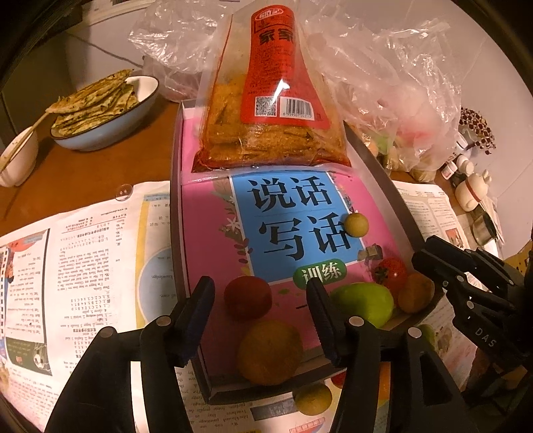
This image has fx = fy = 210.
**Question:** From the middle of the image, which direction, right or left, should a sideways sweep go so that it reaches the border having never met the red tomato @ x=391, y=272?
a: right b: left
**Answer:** b

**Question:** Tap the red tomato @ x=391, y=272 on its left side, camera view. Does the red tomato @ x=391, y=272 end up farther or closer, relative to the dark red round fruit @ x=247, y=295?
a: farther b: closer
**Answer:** a

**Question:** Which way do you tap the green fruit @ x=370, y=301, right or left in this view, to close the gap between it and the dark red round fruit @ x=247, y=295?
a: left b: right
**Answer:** a

